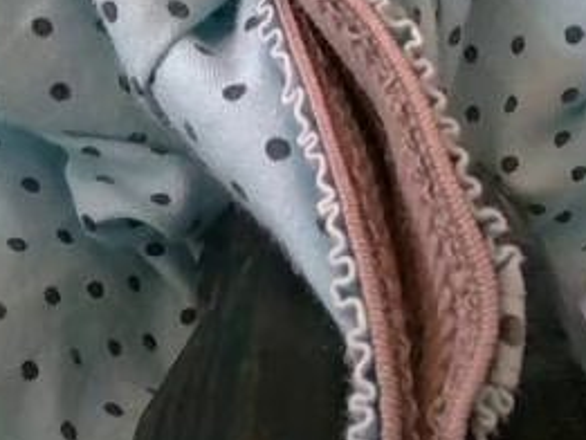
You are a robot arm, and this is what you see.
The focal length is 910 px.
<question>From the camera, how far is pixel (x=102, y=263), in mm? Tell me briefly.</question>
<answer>The camera is separated from pixel (x=102, y=263) by 92 mm.</answer>
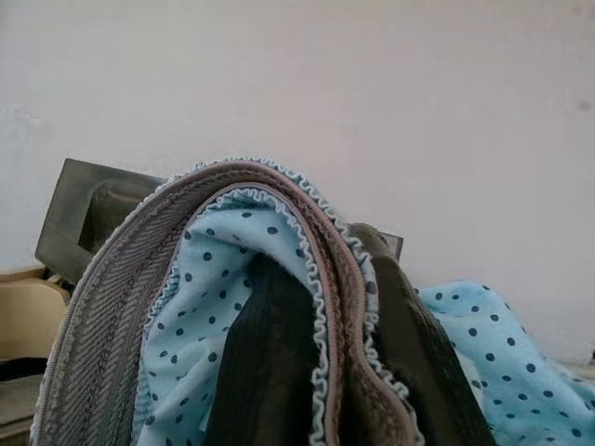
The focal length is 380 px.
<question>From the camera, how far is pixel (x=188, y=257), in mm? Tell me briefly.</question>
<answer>The camera is separated from pixel (x=188, y=257) by 79 mm.</answer>
